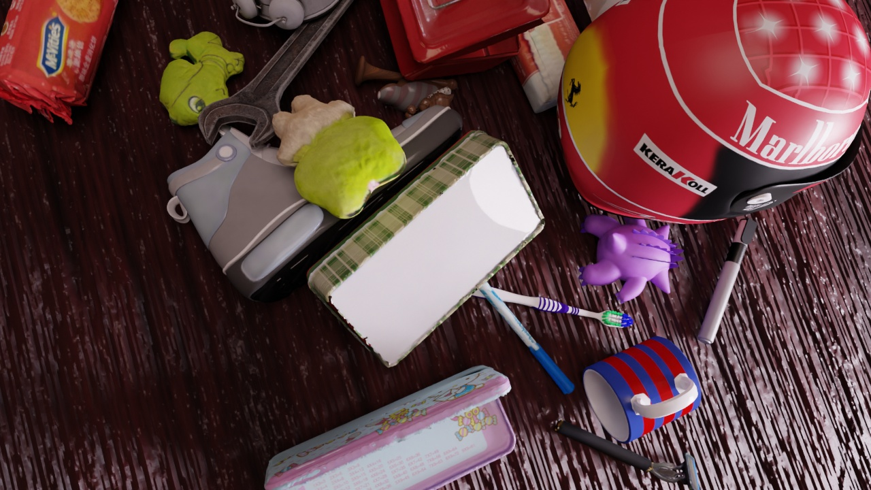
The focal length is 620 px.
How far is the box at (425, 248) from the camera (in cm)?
55.3
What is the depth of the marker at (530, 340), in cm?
59.5
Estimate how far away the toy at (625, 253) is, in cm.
61.3
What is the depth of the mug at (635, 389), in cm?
56.2
